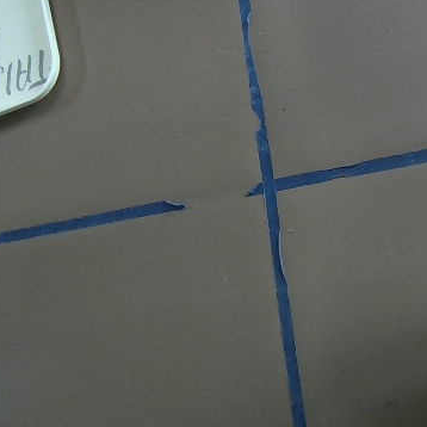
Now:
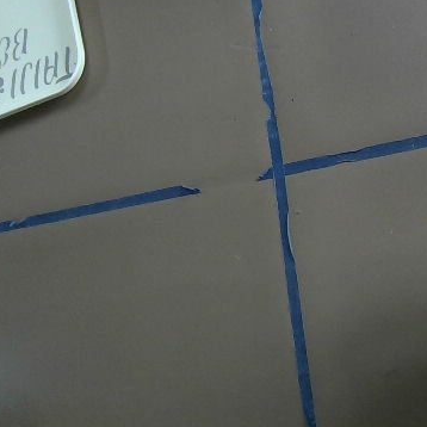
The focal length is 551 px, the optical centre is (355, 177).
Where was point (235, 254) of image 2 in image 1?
[223, 275]
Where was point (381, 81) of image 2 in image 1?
[378, 91]
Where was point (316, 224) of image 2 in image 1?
[310, 244]
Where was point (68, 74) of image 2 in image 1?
[42, 79]
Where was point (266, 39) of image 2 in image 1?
[255, 44]
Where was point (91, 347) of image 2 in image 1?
[70, 372]
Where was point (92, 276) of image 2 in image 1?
[71, 296]
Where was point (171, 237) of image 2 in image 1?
[154, 256]
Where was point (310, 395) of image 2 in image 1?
[304, 426]
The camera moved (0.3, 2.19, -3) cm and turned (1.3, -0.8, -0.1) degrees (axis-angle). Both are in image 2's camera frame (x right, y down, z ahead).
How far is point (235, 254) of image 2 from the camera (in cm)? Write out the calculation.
Match in image 1: (223, 275)
Lens distortion: small
Corrected for the turn = (223, 275) rotated by (-1.3, 0.8, 0.1) degrees = (230, 287)
Shift in y = 287 - 254 = 33 px
Pixels from centre = 287 - 177 = 110 px
Depth = (focal length * move down - pixels from centre * move ahead) / shift = (551 * 2.19 - 110 * (-3)) / 33 = (1206.69 - (-330)) / 33 = 1536.69 / 33 = 46.6 cm
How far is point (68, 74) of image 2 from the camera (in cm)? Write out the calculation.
Match in image 1: (42, 79)
Lens distortion: small
Corrected for the turn = (42, 79) rotated by (-1.3, 0.8, 0.1) degrees = (53, 92)
Shift in y = 92 - 74 = 18 px
Pixels from centre = 92 - 177 = -85 px
Depth = (focal length * move down - pixels from centre * move ahead) / shift = (551 * 2.19 - (-85) * (-3)) / 18 = (1206.69 - 255) / 18 = 951.69 / 18 = 52.9 cm
